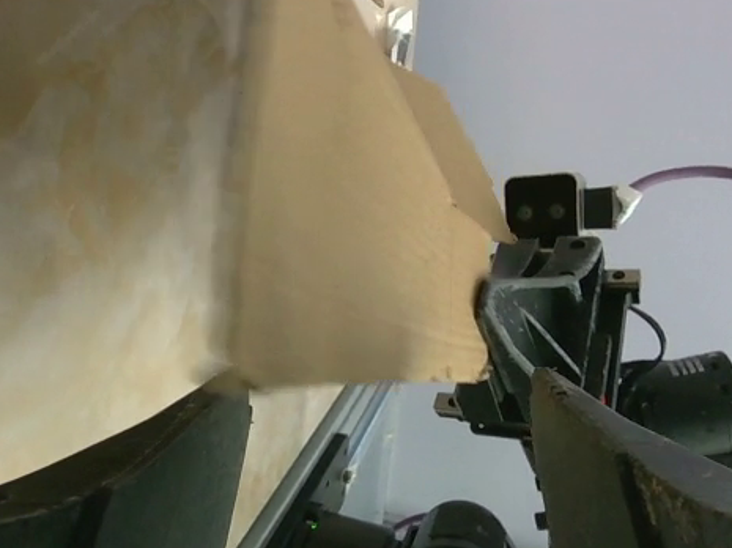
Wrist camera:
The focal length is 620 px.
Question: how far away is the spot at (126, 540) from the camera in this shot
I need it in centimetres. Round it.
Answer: 8 centimetres

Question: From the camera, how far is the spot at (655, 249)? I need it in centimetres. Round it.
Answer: 55 centimetres

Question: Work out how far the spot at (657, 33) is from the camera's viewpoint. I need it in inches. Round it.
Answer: 20 inches

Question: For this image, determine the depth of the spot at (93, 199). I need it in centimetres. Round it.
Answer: 18 centimetres

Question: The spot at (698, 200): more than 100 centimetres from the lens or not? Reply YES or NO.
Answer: NO

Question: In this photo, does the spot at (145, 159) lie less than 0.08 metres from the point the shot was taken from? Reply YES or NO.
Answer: NO

